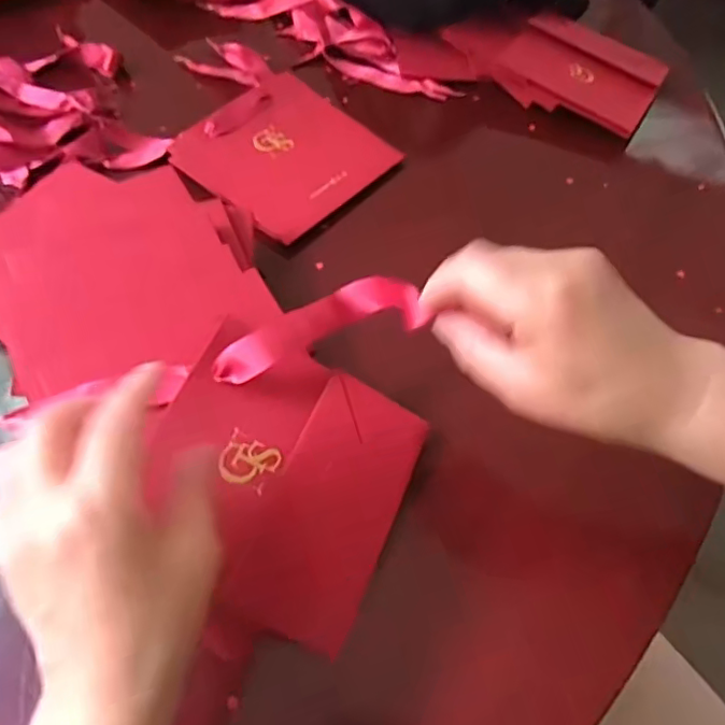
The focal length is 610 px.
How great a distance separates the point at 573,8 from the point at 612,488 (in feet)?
1.74

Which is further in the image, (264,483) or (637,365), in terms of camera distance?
(264,483)

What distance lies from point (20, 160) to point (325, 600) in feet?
1.42

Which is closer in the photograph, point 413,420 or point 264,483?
point 264,483

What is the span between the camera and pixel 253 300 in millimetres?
383

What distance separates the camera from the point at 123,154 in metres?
0.52

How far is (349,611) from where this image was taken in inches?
12.65

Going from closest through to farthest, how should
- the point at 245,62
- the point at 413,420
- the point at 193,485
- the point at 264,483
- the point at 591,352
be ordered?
the point at 591,352 < the point at 193,485 < the point at 264,483 < the point at 413,420 < the point at 245,62

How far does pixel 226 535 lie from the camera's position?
0.31 m

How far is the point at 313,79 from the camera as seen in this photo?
0.62 metres

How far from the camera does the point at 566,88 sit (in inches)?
21.83

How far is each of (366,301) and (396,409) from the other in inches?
2.64

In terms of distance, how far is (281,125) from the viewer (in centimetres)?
52.3

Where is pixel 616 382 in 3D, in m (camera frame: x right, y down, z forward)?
(0.101, 0.008, 0.242)

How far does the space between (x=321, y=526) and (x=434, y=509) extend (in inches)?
3.61

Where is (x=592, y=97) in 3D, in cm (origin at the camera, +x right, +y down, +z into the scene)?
(21.0, -24.2, 55.2)

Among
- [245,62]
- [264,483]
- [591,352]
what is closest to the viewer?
[591,352]

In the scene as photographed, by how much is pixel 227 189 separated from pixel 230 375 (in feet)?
0.69

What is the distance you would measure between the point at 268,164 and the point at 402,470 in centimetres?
28.8

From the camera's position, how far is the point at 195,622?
0.778 feet

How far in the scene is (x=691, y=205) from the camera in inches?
18.87

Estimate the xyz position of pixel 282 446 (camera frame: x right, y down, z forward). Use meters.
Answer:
(-0.045, 0.047, 0.343)

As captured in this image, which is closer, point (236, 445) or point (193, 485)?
point (193, 485)
